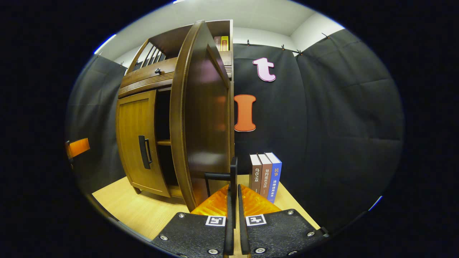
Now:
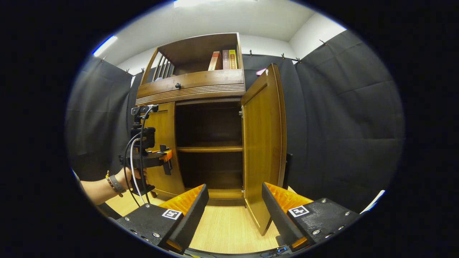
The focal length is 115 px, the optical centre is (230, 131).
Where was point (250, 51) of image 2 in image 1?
[247, 41]
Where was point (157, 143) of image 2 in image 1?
[137, 134]
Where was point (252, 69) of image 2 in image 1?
[248, 58]
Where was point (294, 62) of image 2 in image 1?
[294, 54]
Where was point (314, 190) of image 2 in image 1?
[311, 192]
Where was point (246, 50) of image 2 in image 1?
[244, 40]
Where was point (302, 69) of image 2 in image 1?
[303, 61]
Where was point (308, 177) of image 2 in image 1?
[306, 176]
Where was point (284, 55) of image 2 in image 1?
[284, 46]
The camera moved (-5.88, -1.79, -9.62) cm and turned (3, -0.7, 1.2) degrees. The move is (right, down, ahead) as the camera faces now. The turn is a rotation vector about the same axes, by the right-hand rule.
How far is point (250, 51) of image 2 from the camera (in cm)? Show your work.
Match in image 1: (247, 41)
Lens distortion: too large to triangulate
Depth ≈ 104.6 cm
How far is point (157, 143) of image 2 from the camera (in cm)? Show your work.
Match in image 1: (137, 134)
Lens distortion: too large to triangulate
Depth ≈ 46.8 cm
